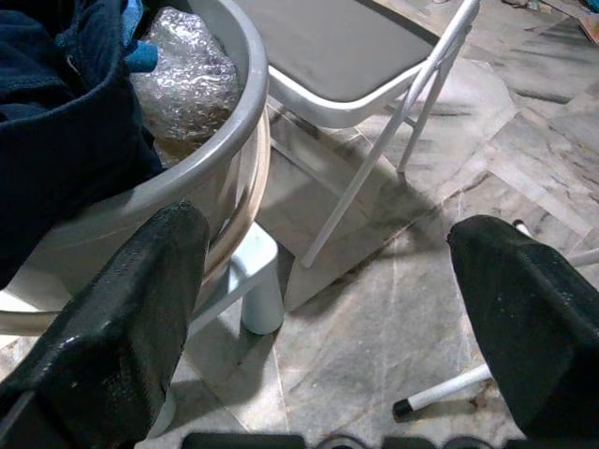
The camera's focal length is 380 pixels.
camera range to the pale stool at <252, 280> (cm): 51.1
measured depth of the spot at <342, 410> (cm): 66.5
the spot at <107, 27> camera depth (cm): 18.7
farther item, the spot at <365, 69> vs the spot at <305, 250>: spot at <305, 250>
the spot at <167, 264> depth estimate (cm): 7.3
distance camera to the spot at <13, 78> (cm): 16.7
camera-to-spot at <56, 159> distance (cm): 15.5
